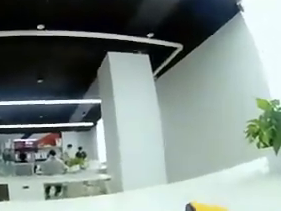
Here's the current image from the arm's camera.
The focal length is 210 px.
Where along the depth axis is the spot at pixel (3, 33), counting from the camera (m)?
Answer:
That's 2.16 m.
Where along the depth axis is the spot at pixel (28, 139), counting from the camera (m)?
Answer:
That's 4.25 m.
Where along the depth axis is the white pillar at (134, 121), counting from the camera (m)?
Answer:
That's 2.97 m.
Where along the depth axis is the spot at pixel (50, 148), counting from the camera (m)?
Answer:
That's 4.19 m.
Where along the depth axis is the spot at pixel (109, 113), counting from the camera (m)?
Answer:
That's 3.15 m.
Where along the depth axis is the spot at pixel (235, 1), counting from the camera (m)?
Answer:
That's 2.37 m.
